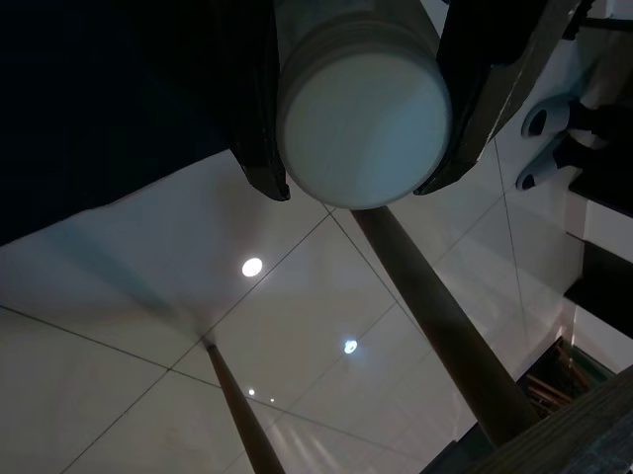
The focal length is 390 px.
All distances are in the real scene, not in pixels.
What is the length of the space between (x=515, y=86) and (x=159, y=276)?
89.5cm

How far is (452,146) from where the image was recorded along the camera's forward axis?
81mm

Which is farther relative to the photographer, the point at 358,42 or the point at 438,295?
the point at 438,295

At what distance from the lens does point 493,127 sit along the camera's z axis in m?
0.077

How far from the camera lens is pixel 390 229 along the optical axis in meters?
0.519

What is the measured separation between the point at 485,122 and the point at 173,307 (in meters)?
0.941

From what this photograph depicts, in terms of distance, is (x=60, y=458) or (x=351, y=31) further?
(x=60, y=458)

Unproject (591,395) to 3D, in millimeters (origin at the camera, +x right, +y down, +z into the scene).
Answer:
(115, 67, 163)

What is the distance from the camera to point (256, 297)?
1046mm

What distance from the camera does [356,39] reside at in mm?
66

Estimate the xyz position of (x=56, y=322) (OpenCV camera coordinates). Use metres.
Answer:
(-0.546, 0.177, 0.812)

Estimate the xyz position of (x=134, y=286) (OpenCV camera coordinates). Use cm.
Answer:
(-40.0, 10.6, 85.1)

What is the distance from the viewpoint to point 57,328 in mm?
817

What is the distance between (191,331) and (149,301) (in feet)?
0.490

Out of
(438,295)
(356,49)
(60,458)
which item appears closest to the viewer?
(356,49)

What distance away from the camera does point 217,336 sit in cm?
104.0

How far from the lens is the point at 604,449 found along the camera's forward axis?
11.8cm

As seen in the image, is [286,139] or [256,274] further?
[256,274]

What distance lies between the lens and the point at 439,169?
8.7 cm

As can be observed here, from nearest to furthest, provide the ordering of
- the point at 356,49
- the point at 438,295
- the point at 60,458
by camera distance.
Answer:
the point at 356,49 → the point at 438,295 → the point at 60,458

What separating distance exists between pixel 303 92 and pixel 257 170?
0.022 meters

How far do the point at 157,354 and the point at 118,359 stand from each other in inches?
3.53
